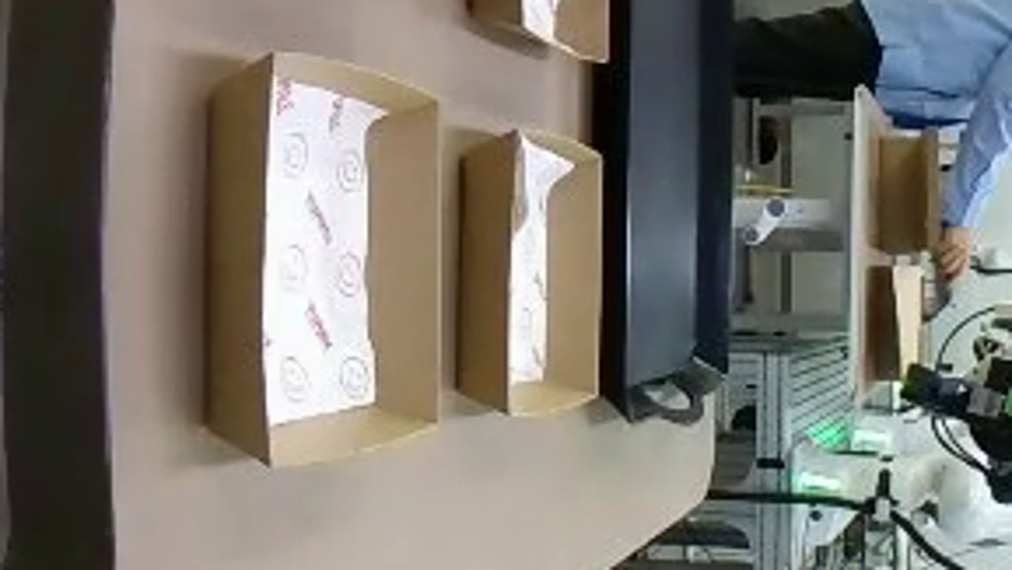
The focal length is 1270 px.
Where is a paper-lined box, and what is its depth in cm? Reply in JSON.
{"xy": [320, 148], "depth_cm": 49.6}
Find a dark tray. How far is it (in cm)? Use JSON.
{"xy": [684, 96], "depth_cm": 94.2}
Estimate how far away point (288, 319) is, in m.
0.481
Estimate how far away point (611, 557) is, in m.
0.898
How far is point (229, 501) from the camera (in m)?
0.449
